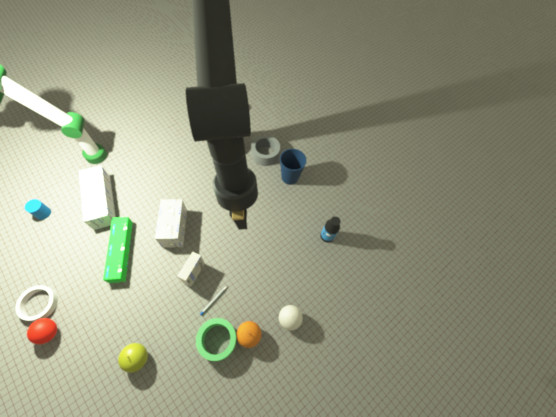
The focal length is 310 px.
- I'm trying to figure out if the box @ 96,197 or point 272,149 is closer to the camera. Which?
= box @ 96,197
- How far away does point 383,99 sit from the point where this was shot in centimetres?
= 132.7
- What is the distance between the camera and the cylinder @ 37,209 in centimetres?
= 93.6
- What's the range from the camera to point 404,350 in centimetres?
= 87.2
